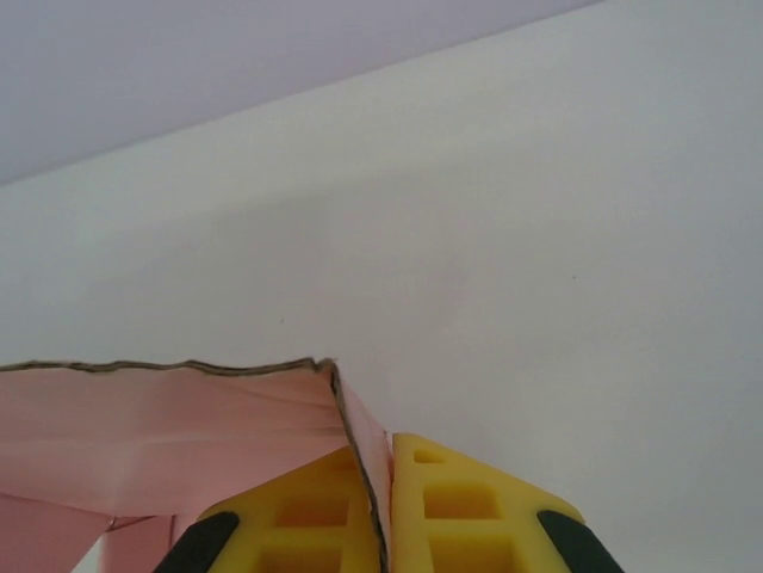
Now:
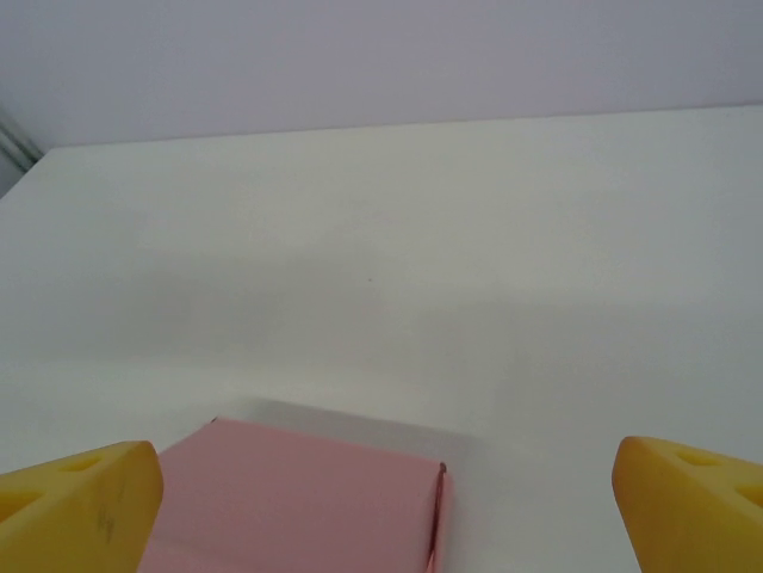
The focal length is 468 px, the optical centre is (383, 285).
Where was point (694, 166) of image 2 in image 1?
[627, 73]
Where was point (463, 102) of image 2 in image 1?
[334, 55]
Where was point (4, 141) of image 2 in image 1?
out of view
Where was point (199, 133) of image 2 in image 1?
[20, 171]
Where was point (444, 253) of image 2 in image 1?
[361, 261]
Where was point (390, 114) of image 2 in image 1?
[250, 91]
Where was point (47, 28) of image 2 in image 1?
out of view
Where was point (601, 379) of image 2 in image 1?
[595, 384]
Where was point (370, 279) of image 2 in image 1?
[278, 320]
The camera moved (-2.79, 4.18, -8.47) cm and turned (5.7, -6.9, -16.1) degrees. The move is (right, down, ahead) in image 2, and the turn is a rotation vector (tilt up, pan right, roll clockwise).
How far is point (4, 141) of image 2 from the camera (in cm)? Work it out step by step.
Match in image 1: out of view, so can't triangulate
Depth by eye: about 65.0 cm
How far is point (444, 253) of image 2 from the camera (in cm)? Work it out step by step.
Match in image 1: (361, 261)
Lens distortion: small
Without the rotation = (361, 261) rotated by (-5.7, 6.9, 16.1) degrees = (418, 310)
Shift in y = 310 - 253 = 57 px
Pixels from centre = 310 - 285 = 25 px
Depth = (focal length * move down - pixels from centre * move ahead) / shift = (468 * 4.18 - 25 * (-8.47)) / 57 = (1956.24 - (-211.75)) / 57 = 2167.99 / 57 = 38.0 cm
